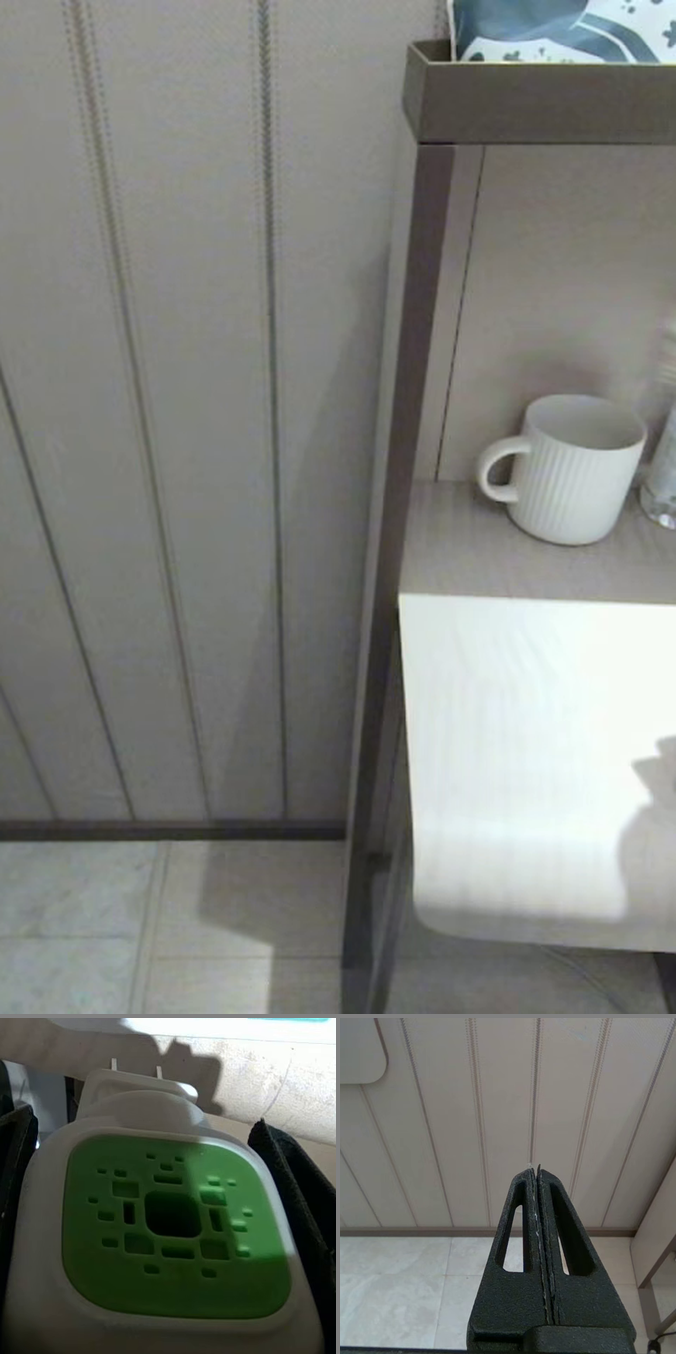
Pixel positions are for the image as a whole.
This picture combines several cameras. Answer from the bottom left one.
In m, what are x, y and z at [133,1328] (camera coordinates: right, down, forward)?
(-0.005, 0.020, 0.069)

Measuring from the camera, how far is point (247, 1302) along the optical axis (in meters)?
0.07

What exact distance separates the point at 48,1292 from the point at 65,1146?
29mm

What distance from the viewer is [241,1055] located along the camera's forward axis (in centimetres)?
22.8

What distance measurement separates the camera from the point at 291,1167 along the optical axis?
0.11 metres

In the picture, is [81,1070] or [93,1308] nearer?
[93,1308]

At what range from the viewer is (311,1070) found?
0.24 m

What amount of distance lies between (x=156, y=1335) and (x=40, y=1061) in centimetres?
19.6

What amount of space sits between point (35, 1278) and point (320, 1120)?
212mm

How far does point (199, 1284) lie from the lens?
76mm

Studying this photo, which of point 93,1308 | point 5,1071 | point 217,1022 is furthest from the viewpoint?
point 5,1071

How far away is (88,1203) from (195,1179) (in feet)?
0.07

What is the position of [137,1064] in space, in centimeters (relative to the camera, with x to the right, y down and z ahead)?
(-1.5, -5.7, 23.0)

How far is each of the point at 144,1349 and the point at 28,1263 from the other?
2.2cm

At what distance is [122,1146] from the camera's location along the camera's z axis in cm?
9.1

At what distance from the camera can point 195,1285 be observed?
0.07 meters

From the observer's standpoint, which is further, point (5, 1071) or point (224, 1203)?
point (5, 1071)

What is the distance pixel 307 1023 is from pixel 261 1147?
4.31 inches

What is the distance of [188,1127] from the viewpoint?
10.8 cm

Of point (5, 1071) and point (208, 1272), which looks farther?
point (5, 1071)

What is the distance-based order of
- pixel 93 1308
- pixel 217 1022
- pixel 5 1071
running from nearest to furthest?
pixel 93 1308 → pixel 217 1022 → pixel 5 1071

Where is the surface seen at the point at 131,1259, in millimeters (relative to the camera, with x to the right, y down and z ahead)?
(-6, 11, 76)

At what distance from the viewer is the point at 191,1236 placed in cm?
8.6
